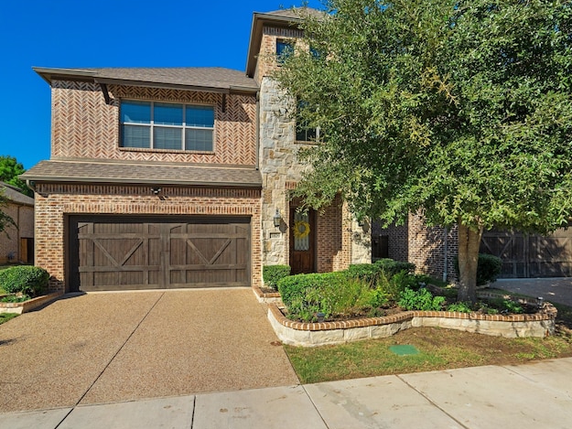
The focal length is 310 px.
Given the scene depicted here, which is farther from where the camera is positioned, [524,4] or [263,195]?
[263,195]

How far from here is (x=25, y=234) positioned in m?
20.9

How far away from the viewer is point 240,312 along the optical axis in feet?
23.7

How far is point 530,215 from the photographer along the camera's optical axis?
4107 mm

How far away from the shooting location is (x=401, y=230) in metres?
14.1

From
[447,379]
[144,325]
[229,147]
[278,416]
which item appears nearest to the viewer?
[278,416]

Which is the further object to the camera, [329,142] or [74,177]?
[74,177]

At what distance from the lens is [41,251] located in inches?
341

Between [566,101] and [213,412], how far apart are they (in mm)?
5828

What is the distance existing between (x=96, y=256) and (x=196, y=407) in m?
7.46

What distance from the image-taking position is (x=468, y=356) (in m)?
4.76

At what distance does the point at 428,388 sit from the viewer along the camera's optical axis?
3837mm

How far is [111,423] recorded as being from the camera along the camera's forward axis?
3.17m

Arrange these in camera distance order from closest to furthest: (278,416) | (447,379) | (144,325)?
1. (278,416)
2. (447,379)
3. (144,325)

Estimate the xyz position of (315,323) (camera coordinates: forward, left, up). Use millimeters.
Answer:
(5213, -495, -1842)

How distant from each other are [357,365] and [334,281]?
2156 millimetres

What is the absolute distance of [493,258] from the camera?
995 cm

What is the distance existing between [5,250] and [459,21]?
82.8ft

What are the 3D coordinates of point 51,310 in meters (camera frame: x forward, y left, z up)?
(7.35, 5.60, -2.29)

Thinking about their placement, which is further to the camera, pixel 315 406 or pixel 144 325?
pixel 144 325

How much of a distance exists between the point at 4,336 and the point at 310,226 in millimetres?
8686

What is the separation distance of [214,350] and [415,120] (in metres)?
4.81

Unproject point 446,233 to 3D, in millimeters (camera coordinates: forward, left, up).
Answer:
(10872, -5656, -676)
